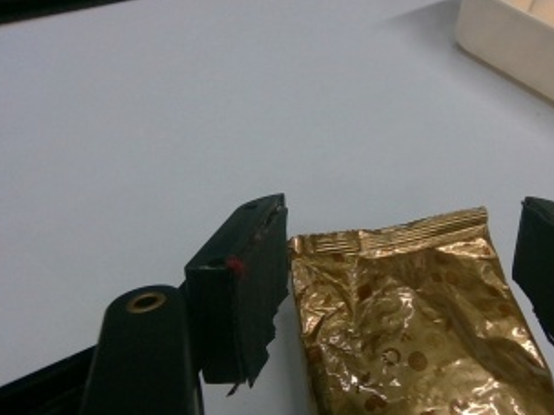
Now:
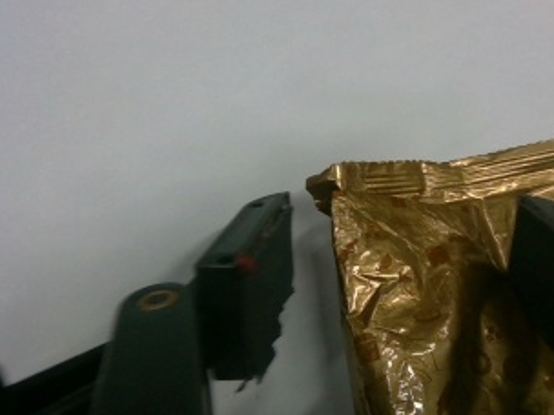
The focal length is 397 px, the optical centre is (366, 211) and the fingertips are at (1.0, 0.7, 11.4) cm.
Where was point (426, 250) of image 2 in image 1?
[357, 290]
